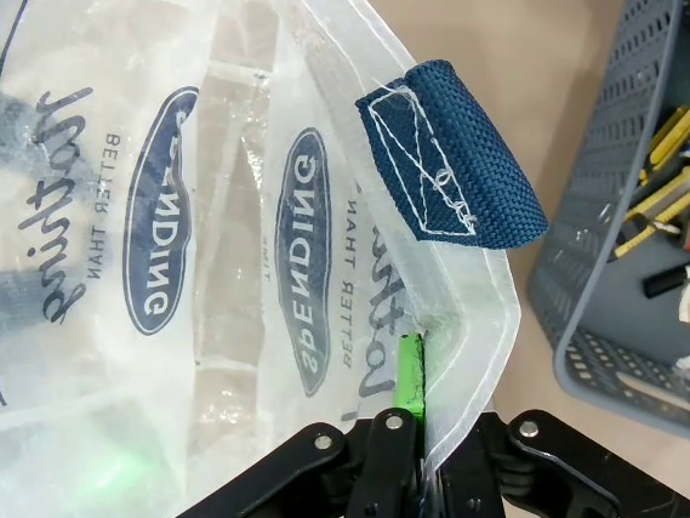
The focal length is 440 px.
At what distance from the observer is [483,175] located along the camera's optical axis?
3.99 inches

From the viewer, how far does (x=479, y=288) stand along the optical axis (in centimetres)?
12.1

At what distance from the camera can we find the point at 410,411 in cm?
10.5

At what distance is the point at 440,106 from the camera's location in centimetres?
10.4

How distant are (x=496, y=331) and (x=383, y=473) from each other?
5.3 cm

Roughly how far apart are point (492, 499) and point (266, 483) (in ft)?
0.150

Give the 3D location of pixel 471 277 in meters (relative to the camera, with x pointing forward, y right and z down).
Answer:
(0.121, 0.035, 0.005)

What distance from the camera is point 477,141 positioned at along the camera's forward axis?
0.102 metres

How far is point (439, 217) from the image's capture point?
0.384 ft

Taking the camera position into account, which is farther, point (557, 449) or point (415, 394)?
point (415, 394)

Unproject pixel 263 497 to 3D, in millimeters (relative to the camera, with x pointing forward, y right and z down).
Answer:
(79, -16, 48)

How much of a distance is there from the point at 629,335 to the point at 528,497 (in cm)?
24.9

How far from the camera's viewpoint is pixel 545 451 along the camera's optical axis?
0.084 metres

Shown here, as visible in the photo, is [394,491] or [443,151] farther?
[443,151]

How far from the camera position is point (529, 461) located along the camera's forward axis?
8.6 centimetres

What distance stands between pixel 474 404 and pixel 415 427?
0.054ft

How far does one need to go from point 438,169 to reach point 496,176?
16mm

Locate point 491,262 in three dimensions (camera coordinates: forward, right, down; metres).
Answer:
(0.115, 0.040, 0.001)

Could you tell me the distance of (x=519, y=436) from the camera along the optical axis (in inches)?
3.54

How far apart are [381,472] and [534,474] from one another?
0.120ft

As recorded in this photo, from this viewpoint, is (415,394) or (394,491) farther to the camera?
(415,394)
